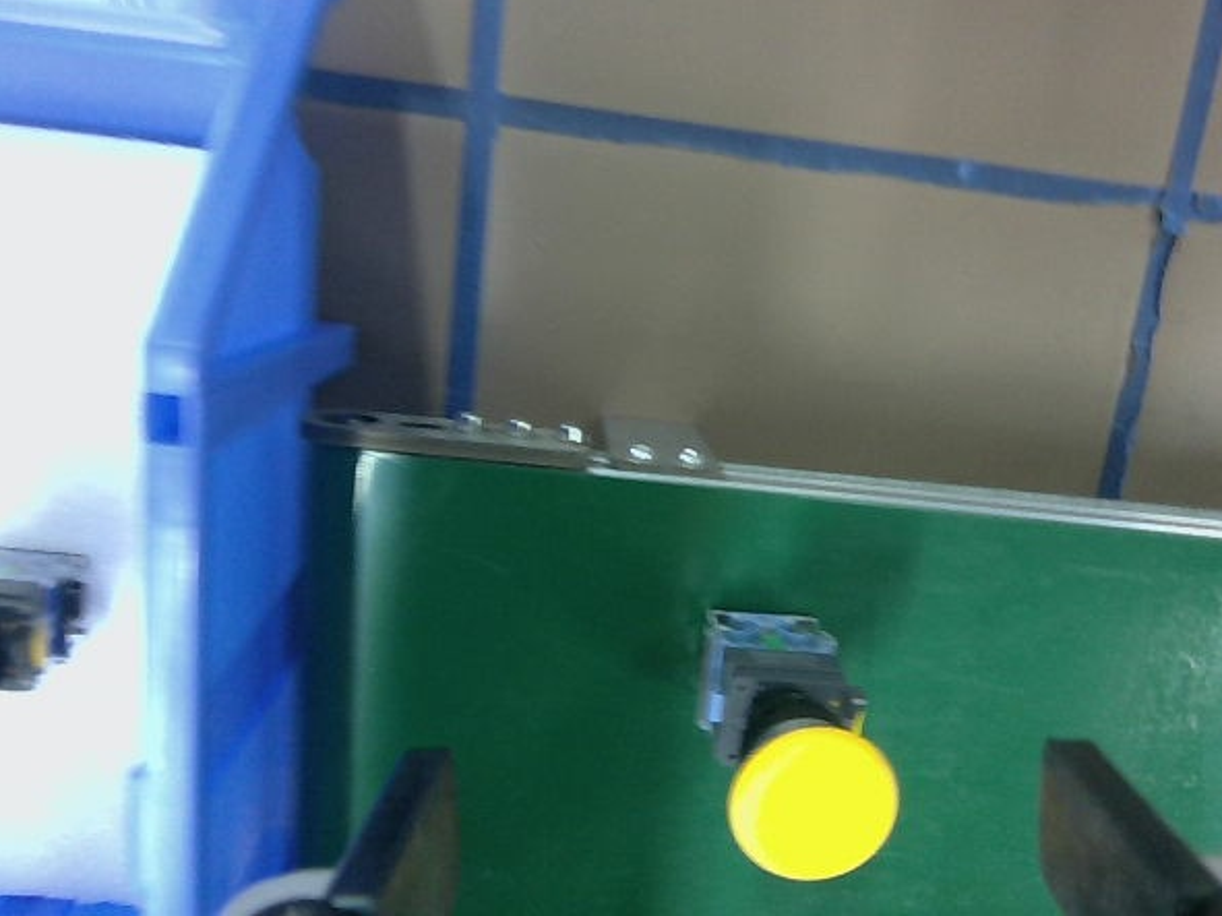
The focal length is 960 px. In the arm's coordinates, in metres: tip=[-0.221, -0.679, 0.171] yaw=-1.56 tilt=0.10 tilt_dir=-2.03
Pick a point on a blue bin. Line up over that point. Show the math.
Blue bin: pixel (174, 46)
Spot straight below the gripper: (673, 557)
Offset right in the picture ≈ -0.124 m
Offset up in the picture ≈ 0.141 m
Picture right, in the arm's axes = (cos(yaw), sin(yaw)) = (cos(-1.56), sin(-1.56)) = (0.011, -1.000)
Picture up, in the arm's axes = (-sin(yaw), cos(yaw)) = (1.000, 0.011)
Move = offset right × picture right + offset up × picture up = -0.124 × (0.011, -1.000) + 0.141 × (1.000, 0.011) = (0.140, 0.126) m
Goal = tip + move = (-0.221, -0.679) + (0.140, 0.126) = (-0.081, -0.553) m
Distance to move = √(0.140² + 0.126²) = 0.188 m
Lined up before moving (within 0.02 m)? 0.188 ≥ 0.02, so no
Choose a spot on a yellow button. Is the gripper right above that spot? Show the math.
Yellow button: pixel (813, 797)
Spot straight below the gripper: (673, 557)
Offset right in the picture ≈ 0.030 m
Offset up in the picture ≈ -0.046 m
Picture right, in the arm's axes = (cos(yaw), sin(yaw)) = (cos(-1.56), sin(-1.56)) = (0.011, -1.000)
Picture up, in the arm's axes = (-sin(yaw), cos(yaw)) = (1.000, 0.011)
Move = offset right × picture right + offset up × picture up = 0.030 × (0.011, -1.000) + (-0.046) × (1.000, 0.011) = (-0.046, -0.031) m
Goal = tip + move = (-0.221, -0.679) + (-0.046, -0.031) = (-0.267, -0.710) m
Distance to move = √((-0.046)² + (-0.031)²) = 0.055 m
Lined up (within 0.02 m)? 0.055 ≥ 0.02, so no
